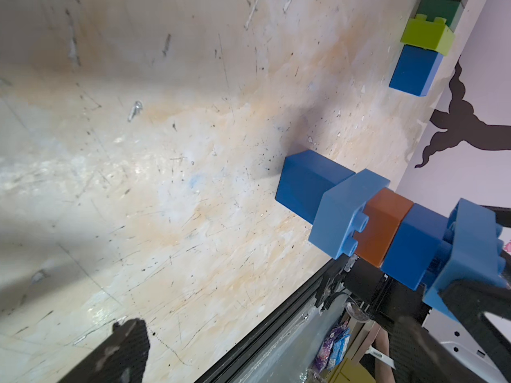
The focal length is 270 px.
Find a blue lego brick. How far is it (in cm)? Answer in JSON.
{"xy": [341, 218], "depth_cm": 14.6}
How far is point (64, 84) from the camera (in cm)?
7.2
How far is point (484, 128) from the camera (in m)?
0.61
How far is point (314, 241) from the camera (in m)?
0.16
